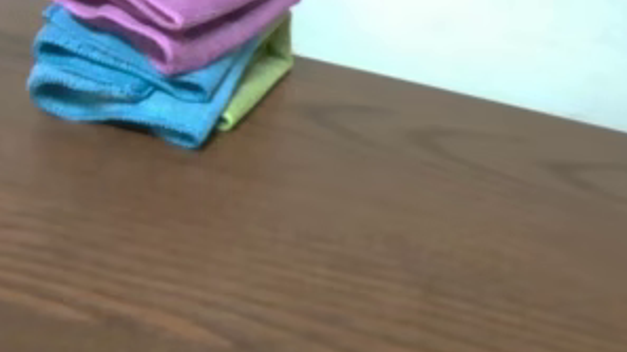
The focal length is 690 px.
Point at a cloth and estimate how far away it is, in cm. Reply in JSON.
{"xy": [93, 85], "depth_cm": 41.8}
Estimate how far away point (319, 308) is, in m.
0.355
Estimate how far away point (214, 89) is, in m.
0.446
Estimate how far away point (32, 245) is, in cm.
34.1
